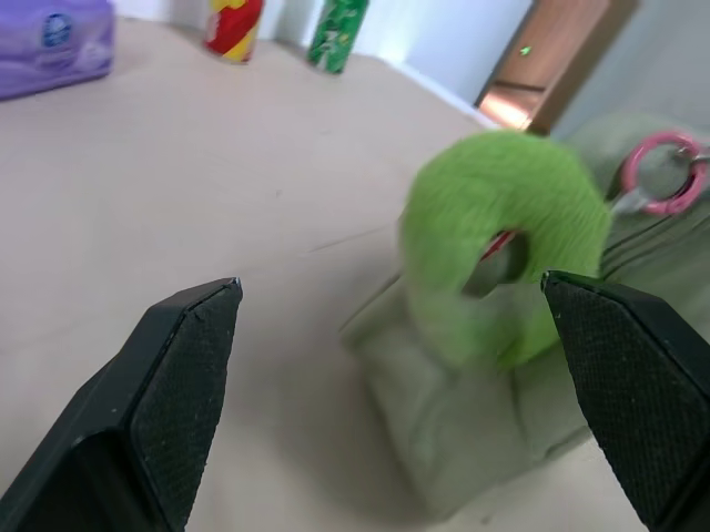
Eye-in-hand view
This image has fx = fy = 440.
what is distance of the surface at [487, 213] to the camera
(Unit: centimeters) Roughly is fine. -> Roughly 12 centimeters
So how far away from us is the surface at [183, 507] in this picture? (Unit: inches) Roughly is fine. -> Roughly 3 inches
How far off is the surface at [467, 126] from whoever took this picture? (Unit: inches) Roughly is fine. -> Roughly 28 inches
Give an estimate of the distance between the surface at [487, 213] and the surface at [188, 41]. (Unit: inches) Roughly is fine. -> Roughly 20 inches
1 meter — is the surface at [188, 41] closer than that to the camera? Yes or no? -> Yes
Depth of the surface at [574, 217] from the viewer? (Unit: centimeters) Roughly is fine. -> Roughly 12 centimeters
